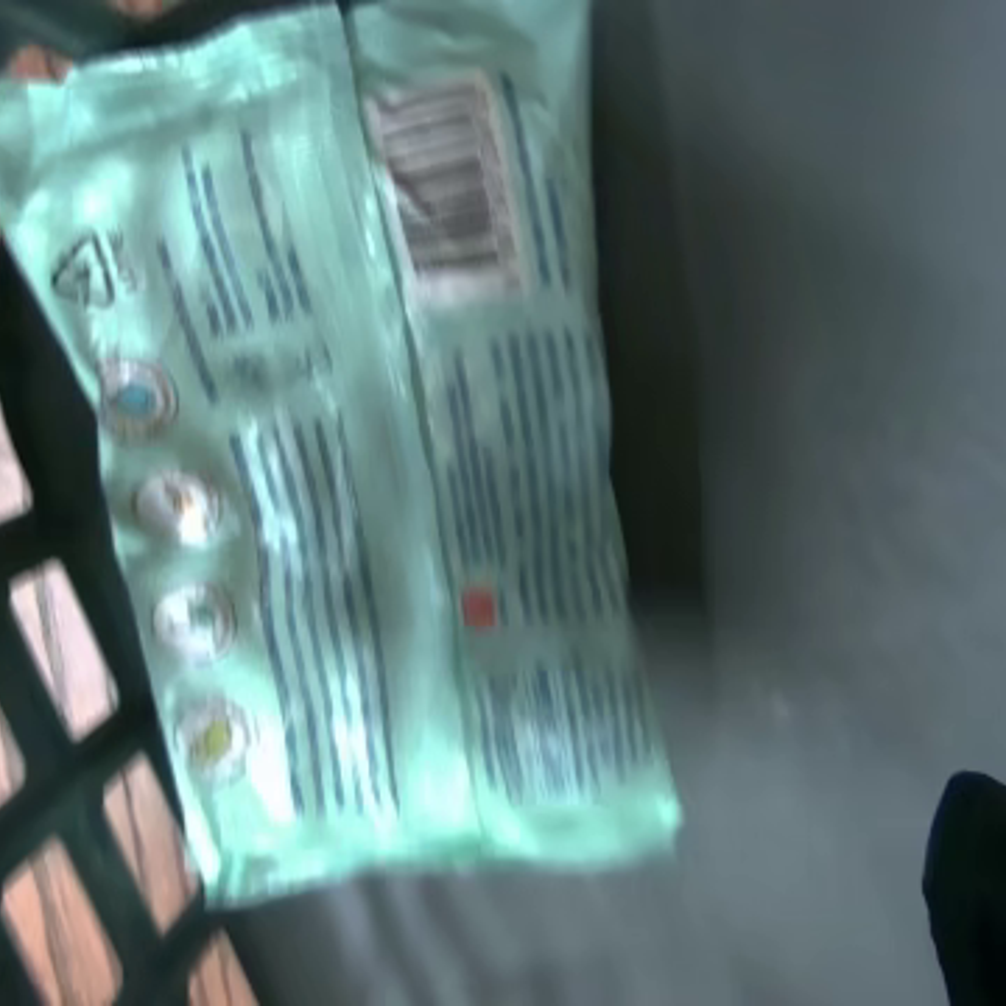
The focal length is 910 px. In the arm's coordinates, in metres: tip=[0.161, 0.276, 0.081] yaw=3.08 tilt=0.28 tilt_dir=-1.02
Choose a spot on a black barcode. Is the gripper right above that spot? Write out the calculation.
Black barcode: pixel (434, 124)
Spot straight below the gripper: (475, 672)
Error right in the image ≈ -0.007 m
Error up in the image ≈ 0.076 m
Image right, in the arm's axes = (cos(yaw), sin(yaw)) = (cos(3.08), sin(3.08)) = (-0.998, 0.062)
Image up, in the arm's axes = (-sin(yaw), cos(yaw)) = (-0.062, -0.998)
Move = error right · image right + error up · image up = -0.007 · (-0.998, 0.062) + 0.076 · (-0.062, -0.998) = (0.002, -0.076) m
New position = tip + move = (0.161, 0.276) + (0.002, -0.076) = (0.163, 0.200) m
Length of the move = √(0.002² + (-0.076)²) = 0.076 m
Lined up (within 0.02 m)? 0.076 ≥ 0.02, so no
